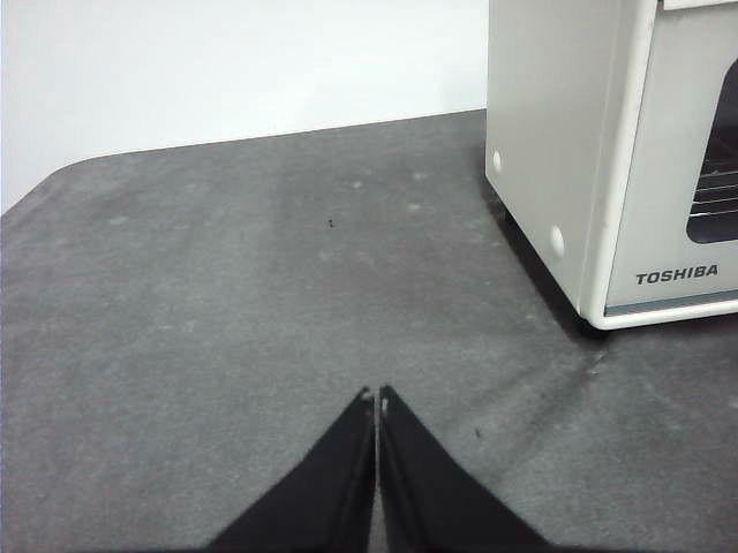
<question>I'd like to know the distance between the oven seen at (554, 139) and the point at (464, 442). Don't guess: give "null" if it isn't shown.</question>
<answer>Somewhere around 6.5 in.</answer>
<question>Find the real distance, not the image one, between the point at (551, 177) and the point at (677, 211).</question>
<answer>Roughly 2.7 in in a straight line.</answer>
